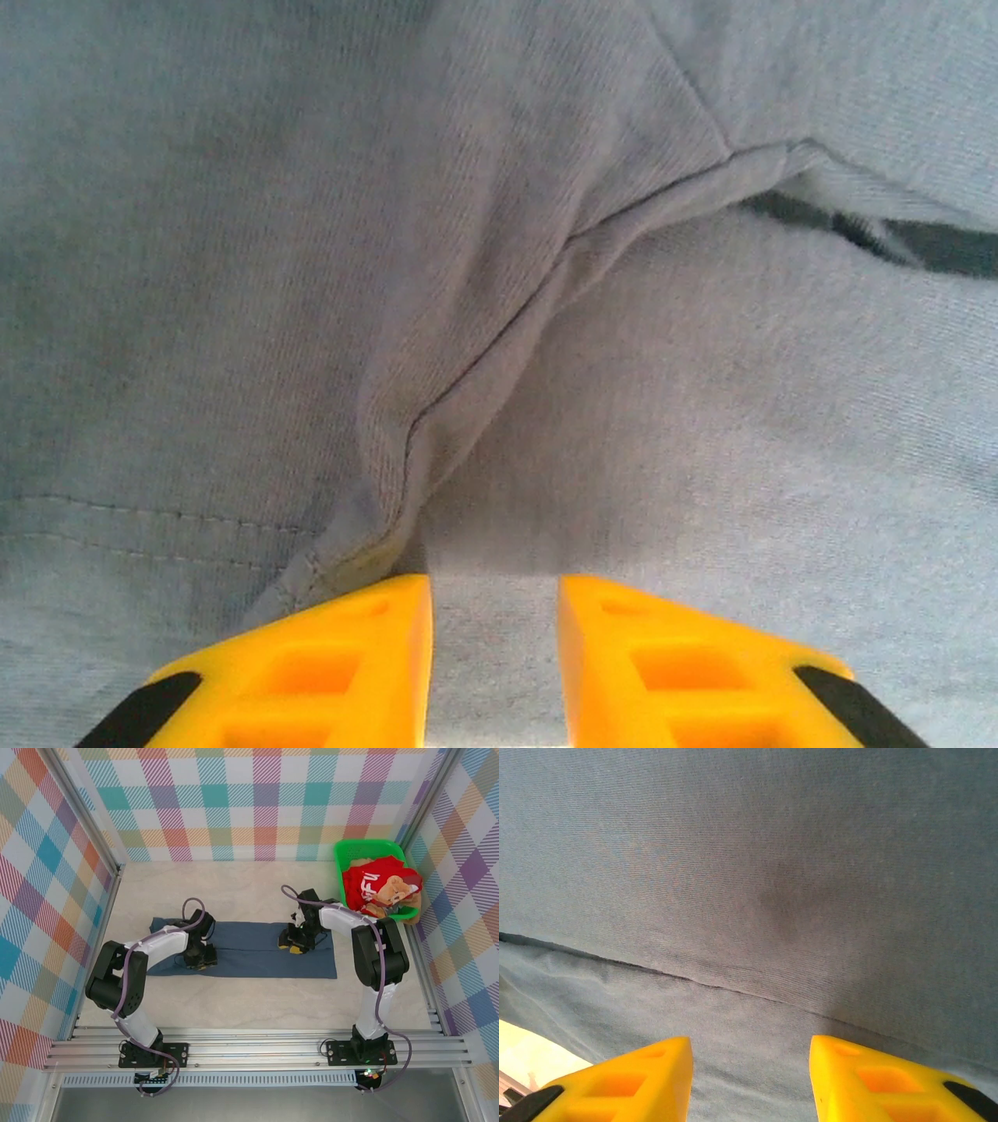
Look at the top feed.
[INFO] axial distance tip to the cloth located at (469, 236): 1.1 centimetres
